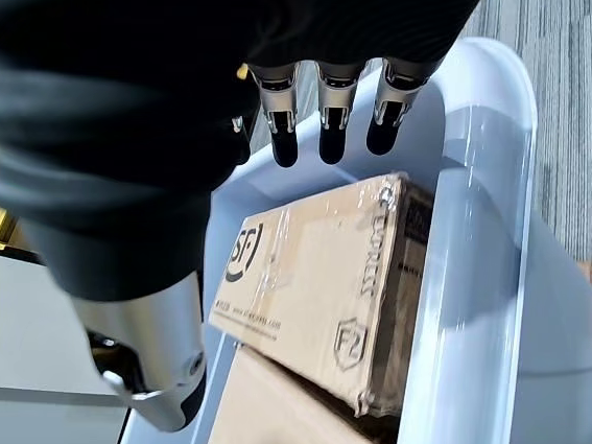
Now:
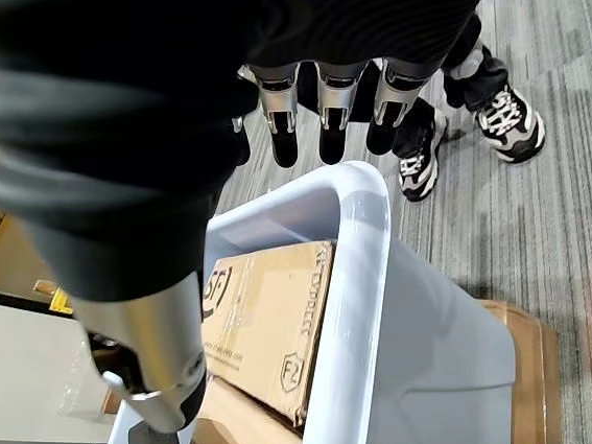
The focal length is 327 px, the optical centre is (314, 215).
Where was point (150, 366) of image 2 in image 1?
on the gripper
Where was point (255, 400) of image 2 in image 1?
[298, 378]
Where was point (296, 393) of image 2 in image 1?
[357, 371]
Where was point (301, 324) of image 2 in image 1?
[360, 282]
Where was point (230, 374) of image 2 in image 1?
[264, 344]
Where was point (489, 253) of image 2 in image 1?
[552, 211]
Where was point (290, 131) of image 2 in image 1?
on the gripper
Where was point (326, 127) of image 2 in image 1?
on the gripper
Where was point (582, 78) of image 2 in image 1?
out of view
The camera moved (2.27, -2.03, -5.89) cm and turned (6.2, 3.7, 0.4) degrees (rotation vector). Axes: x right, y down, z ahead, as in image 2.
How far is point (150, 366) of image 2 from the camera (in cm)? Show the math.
Same point in image 1: it moves with the camera, so can't triangulate
Estimated depth ≈ 6.7 cm
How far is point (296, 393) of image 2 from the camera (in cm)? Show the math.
Same point in image 1: (357, 371)
Lens distortion: small
With the camera's turn undone = (357, 371) rotated by (-6.2, -3.7, -0.4) degrees = (339, 415)
Shift in x = 339 − 296 = 43 px
Pixels from centre = 339 − 314 = 25 px
Depth = (focal length × move right − pixels from centre × move ahead) ÷ shift = (327 × 2.27 − 25 × (-5.89)) ÷ 43 = (742.29 − (-147.25)) ÷ 43 = 889.54 ÷ 43 = 20.7 cm
